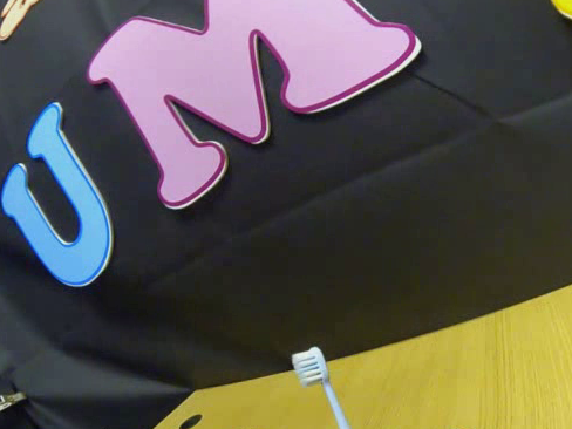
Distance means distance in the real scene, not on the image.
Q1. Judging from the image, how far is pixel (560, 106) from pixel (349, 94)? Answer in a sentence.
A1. I'd say 20 cm.

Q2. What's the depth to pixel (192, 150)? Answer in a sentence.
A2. Pixel (192, 150) sits about 42 cm away.

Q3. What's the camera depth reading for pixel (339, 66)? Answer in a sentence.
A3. Its depth is about 33 cm.

